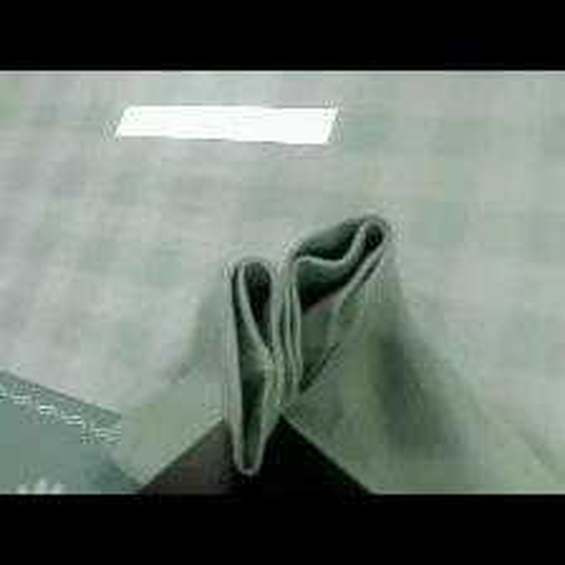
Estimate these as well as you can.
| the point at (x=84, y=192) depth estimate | 53.7 centimetres |
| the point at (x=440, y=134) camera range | 42.3 centimetres |
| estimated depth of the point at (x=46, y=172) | 56.8 centimetres |
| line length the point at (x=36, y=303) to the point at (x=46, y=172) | 14.1 centimetres |
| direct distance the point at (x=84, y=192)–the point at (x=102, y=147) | 4.9 centimetres |
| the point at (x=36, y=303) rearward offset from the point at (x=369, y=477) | 15.7 centimetres |
